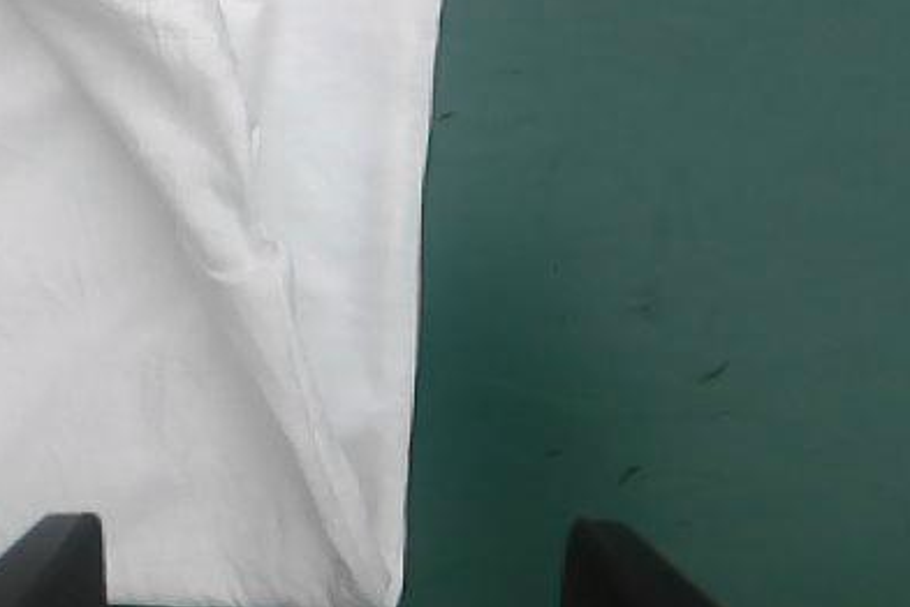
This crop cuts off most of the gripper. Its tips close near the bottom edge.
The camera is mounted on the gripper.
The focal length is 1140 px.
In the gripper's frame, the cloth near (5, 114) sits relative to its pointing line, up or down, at 12 mm up.
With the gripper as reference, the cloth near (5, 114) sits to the left.
